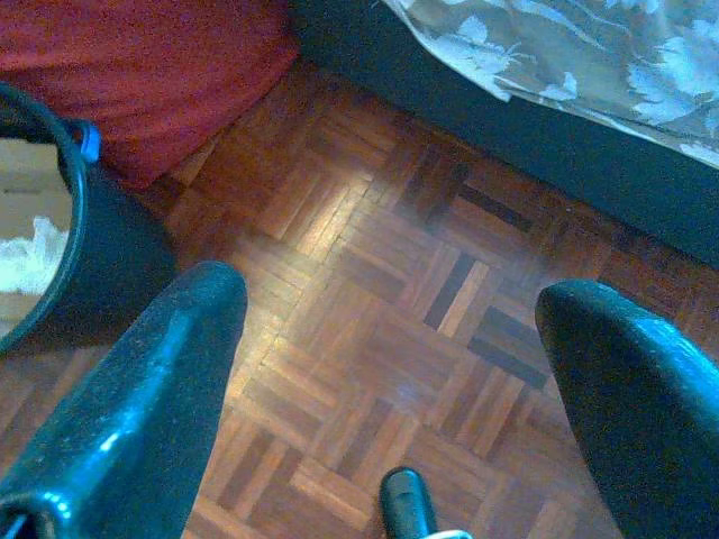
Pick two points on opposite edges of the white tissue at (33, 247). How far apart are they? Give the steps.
True span ≈ 9.6 cm
Endpoints: (30, 293), (35, 217)
Apparent span = √((35 - 30)² + (293 - 217)²) = 76 px
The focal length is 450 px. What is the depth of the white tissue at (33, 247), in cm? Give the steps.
Distance = focal length × true span / apparent span = 450 × 9.6 / 76 = 56.8 cm
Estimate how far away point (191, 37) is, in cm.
56.6
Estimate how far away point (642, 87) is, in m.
0.422
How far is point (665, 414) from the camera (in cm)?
6.2
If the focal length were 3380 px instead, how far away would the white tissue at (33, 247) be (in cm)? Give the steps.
Distance = focal length × true span / apparent span = 3380 × 9.6 / 76 = 426.9 cm
